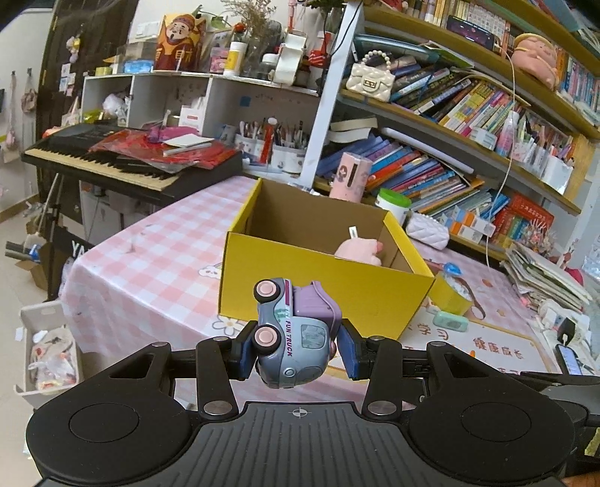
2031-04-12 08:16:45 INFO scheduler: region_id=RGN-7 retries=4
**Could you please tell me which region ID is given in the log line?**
It is RGN-7.

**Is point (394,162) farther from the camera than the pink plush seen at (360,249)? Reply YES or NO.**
YES

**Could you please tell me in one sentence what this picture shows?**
A black gripper holds a small toy vehicle in front of an open yellow box on a table in a cluttered room.

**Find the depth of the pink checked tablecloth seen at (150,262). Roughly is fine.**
about 38 centimeters

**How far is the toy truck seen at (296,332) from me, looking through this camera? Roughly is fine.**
about 12 centimeters

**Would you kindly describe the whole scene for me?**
The photo shows a busy home room with a table covered in a checked cloth, and an open box on it with a pink soft toy inside. Behind the table are shelves packed with books and small items, and an electronic keyboard stands to the left. In the foreground, a black gripper is holding a toy vehicle.

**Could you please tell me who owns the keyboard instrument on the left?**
I'm sorry, but the photo can't tell me who owns it.

